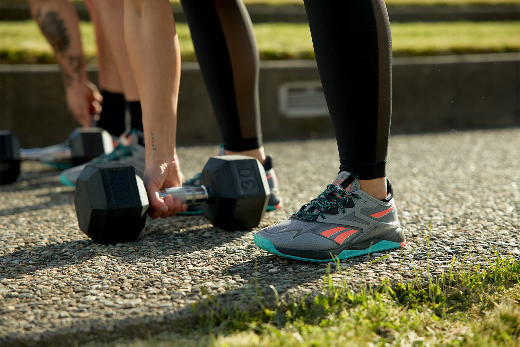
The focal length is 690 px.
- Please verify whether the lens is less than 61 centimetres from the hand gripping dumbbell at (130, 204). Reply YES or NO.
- NO
